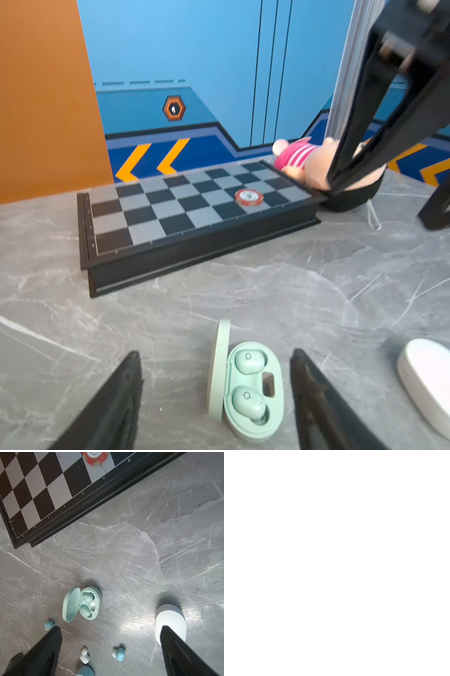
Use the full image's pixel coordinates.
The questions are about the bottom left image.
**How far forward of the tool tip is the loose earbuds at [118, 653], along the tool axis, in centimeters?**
7.1

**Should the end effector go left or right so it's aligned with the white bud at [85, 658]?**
left

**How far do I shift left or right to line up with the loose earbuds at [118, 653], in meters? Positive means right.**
0.016

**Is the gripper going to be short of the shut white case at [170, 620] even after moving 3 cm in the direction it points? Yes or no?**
yes

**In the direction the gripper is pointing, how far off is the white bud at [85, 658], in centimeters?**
8.8

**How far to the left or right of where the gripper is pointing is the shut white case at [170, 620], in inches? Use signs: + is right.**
3.3

